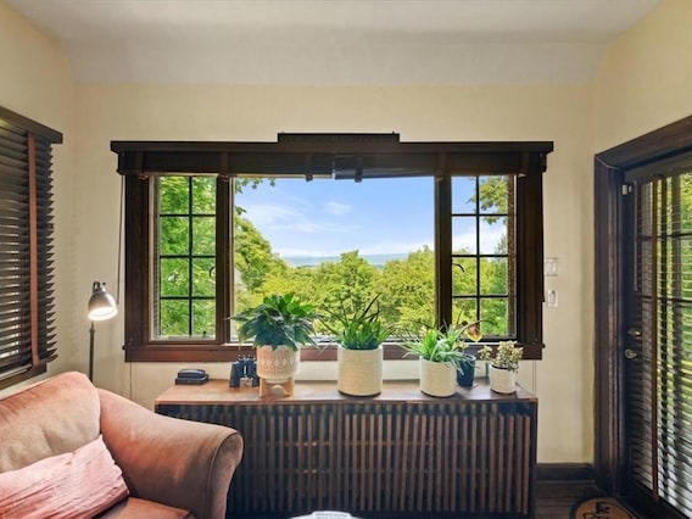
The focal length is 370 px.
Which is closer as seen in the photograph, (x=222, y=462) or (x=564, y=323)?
(x=222, y=462)

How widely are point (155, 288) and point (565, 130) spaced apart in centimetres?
281

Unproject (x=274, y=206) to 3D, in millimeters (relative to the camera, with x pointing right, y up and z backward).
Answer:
(-472, 349, -2444)

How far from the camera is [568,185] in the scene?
2.43m

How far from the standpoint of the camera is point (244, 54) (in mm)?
2238

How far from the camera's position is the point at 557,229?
7.98ft

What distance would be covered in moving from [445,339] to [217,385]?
1366 millimetres

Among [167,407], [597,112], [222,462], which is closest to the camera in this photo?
[222,462]

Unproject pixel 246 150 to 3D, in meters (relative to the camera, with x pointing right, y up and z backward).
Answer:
(-0.62, 0.68, -2.31)

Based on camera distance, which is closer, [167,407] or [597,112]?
[167,407]

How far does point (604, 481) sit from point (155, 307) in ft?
9.76

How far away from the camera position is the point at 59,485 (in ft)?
4.39

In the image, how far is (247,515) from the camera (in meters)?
2.03

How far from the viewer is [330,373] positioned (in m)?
2.38

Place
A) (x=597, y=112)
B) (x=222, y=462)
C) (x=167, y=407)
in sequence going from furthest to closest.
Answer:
(x=597, y=112)
(x=167, y=407)
(x=222, y=462)

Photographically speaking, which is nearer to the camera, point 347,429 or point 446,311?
point 347,429

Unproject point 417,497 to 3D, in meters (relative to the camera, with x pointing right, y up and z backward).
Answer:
(0.39, -1.31, -2.06)

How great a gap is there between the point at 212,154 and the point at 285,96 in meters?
0.59

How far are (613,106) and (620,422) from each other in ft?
6.11

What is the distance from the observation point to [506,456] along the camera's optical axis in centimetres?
206

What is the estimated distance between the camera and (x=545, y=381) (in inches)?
95.6

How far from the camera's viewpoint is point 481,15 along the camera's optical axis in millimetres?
1998

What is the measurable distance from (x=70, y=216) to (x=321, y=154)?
5.29 ft
